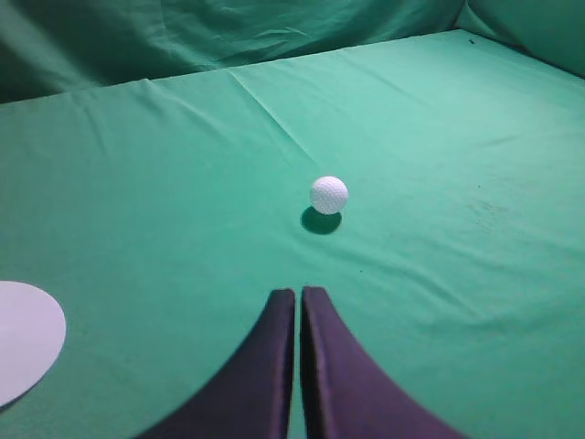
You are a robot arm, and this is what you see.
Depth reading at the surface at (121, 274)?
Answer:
It's roughly 40 cm from the lens.
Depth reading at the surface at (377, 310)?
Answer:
It's roughly 38 cm from the lens.
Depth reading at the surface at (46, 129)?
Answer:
It's roughly 57 cm from the lens.
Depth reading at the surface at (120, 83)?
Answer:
It's roughly 70 cm from the lens.
